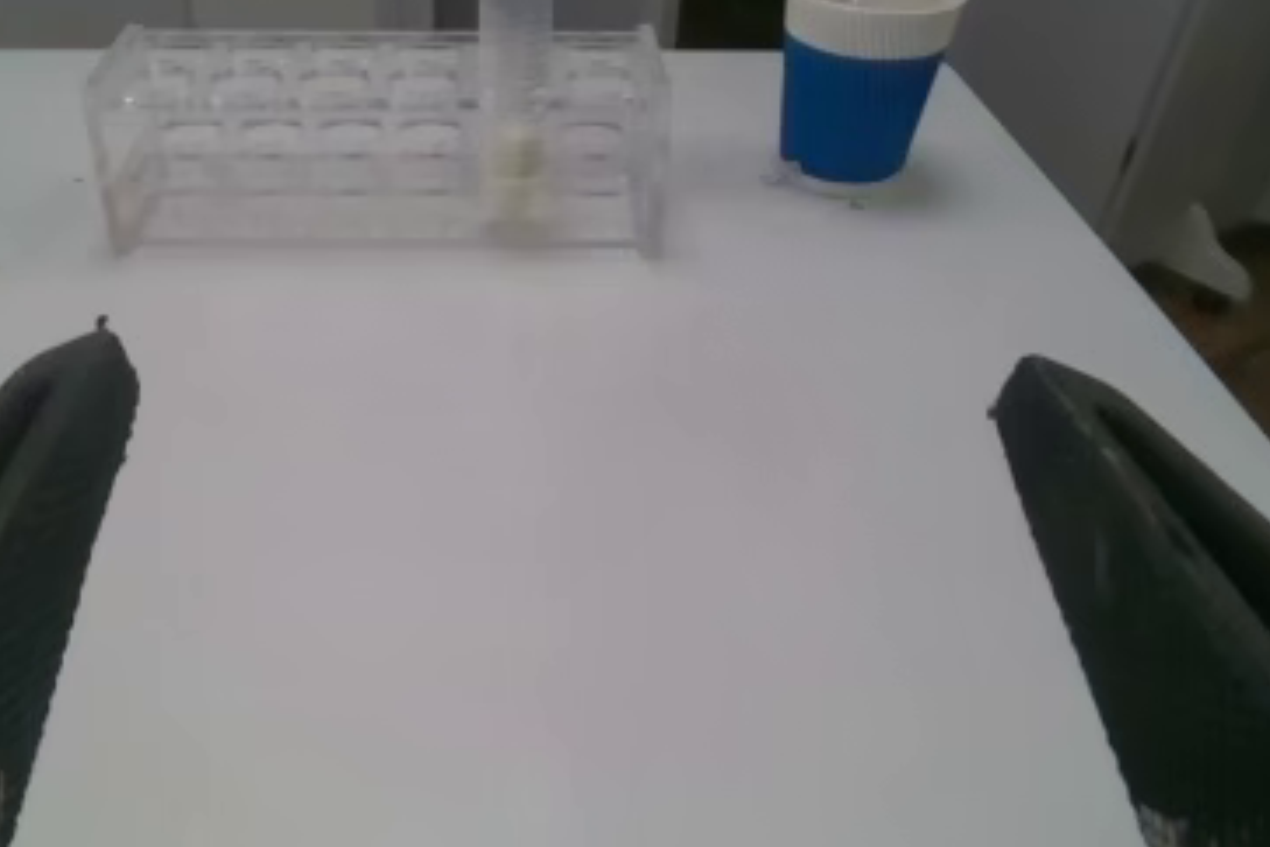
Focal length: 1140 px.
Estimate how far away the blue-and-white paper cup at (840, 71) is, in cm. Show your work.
Real size ≈ 6.4 cm
Opposite edges: (786, 70), (936, 74)
Apparent size = sqrt((936 - 786)^2 + (74 - 70)^2) = 150 px
Distance = focal length * real size / apparent size = 1140 * 6.4 / 150 = 48.6 cm
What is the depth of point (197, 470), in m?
0.378
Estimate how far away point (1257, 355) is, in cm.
157.1
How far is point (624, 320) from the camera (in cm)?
44.6
